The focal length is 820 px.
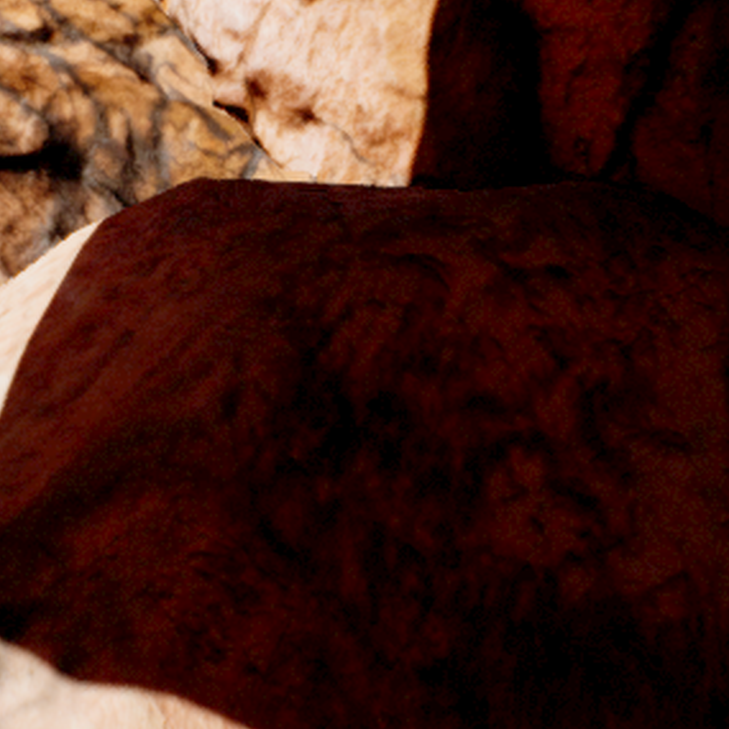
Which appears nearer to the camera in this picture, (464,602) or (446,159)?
(464,602)

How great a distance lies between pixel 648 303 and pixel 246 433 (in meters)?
1.74

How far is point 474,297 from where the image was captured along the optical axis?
2767mm

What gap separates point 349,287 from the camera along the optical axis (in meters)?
2.52

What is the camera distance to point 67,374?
8.08 feet

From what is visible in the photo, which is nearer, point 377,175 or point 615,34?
point 615,34

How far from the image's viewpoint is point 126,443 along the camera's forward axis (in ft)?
7.26

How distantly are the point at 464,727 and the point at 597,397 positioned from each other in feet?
3.91

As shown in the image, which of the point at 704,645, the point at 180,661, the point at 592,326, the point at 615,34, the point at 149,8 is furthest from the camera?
the point at 149,8

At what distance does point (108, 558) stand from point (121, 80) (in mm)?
17359

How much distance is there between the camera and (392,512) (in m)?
2.56

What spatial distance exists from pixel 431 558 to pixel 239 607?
2.22 ft

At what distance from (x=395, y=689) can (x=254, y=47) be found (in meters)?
17.7

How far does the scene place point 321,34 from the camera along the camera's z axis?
671 inches

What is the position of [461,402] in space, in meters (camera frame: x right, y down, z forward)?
(0.30, 0.10, 2.79)

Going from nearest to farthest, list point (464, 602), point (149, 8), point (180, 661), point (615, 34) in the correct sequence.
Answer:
point (180, 661), point (464, 602), point (615, 34), point (149, 8)

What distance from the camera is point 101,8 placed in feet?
57.8

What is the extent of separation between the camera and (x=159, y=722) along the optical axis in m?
1.98

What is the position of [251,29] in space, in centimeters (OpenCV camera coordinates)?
(-258, -778, 1785)

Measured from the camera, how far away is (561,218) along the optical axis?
9.91 ft

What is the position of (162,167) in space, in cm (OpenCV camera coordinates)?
(-457, -445, 1766)

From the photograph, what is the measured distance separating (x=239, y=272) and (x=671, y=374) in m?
1.74

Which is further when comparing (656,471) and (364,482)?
(656,471)
